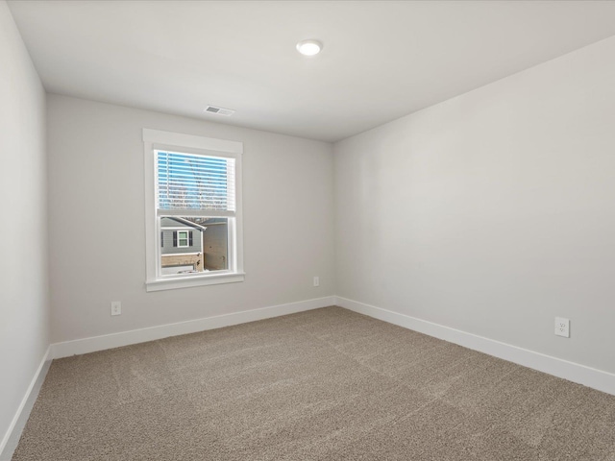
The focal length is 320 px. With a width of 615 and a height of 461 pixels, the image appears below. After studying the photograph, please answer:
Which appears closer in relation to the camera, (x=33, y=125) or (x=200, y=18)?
(x=200, y=18)

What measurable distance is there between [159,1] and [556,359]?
11.4 feet

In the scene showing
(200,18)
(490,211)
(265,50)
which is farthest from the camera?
(490,211)

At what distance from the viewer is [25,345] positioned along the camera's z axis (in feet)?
6.58

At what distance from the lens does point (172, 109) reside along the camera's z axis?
3244 mm

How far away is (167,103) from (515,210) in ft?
10.7

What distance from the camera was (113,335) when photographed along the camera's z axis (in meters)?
3.06

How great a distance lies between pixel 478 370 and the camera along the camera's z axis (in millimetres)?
2451

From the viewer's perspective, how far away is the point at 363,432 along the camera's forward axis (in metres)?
1.73

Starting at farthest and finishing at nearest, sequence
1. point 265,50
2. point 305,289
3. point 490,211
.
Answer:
point 305,289, point 490,211, point 265,50

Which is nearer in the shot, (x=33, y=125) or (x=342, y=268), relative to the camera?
(x=33, y=125)

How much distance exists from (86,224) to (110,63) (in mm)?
1450

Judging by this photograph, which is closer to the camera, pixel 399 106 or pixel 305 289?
pixel 399 106

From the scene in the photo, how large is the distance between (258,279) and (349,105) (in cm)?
226

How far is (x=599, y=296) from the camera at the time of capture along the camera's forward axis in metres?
2.16

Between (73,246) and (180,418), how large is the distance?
1957mm

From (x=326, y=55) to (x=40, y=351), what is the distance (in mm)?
3088

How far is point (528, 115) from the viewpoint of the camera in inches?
98.0

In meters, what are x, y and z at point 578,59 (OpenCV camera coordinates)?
(1.89, -1.20, 2.22)

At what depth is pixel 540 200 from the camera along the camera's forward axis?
243 centimetres

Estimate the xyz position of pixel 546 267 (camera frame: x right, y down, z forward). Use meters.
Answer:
(1.81, 0.28, 2.41)

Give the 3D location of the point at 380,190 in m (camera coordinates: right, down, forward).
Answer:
(0.88, -0.48, 3.85)

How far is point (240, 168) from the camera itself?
381cm
